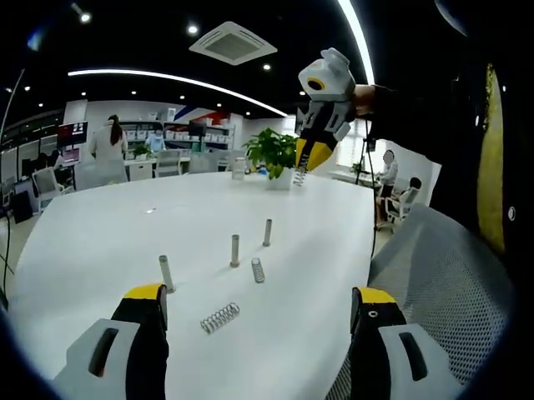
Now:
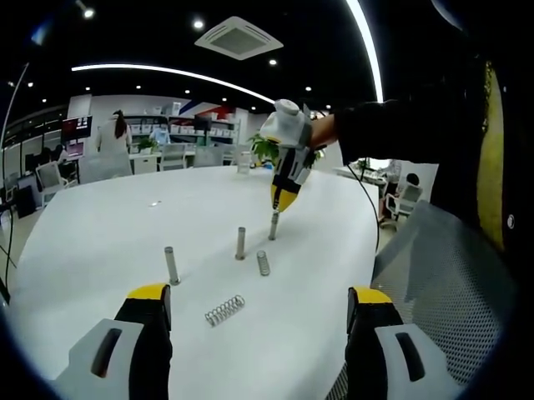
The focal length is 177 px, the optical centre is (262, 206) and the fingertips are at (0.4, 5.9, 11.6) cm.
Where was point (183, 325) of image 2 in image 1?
[179, 331]
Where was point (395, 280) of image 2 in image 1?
[392, 283]
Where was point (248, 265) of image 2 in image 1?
[242, 272]
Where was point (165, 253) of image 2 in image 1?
[160, 262]
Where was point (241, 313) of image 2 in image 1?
[236, 320]
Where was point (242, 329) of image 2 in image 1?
[237, 336]
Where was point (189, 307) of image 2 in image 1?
[184, 314]
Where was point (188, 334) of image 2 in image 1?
[184, 341]
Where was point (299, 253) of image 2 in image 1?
[295, 259]
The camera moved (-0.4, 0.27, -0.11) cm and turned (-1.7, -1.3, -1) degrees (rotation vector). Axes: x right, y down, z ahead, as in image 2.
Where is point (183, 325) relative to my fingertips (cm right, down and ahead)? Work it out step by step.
Match in image 1: (179, 331)
Lens distortion: too large to triangulate
Estimated depth ≈ 15.3 cm
Right of the camera ≈ -9.0 cm
Down from the camera ≈ 13.6 cm
From the fingertips = (right, down, depth) - fingertips = (-9.0, 13.6, 15.3) - (0.4, 5.9, 11.6) = (-9.4, 7.7, 3.7) cm
Between the fingers? no
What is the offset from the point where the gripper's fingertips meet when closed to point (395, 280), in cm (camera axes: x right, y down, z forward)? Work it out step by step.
Match in image 1: (392, 283)
Lens distortion: too large to triangulate
Estimated depth ≈ 22.8 cm
Right of the camera ≈ 23.6 cm
Down from the camera ≈ 13.2 cm
From the fingertips = (right, down, depth) - fingertips = (23.6, 13.2, 22.8) - (0.4, 5.9, 11.6) = (23.2, 7.3, 11.2) cm
Between the fingers? no
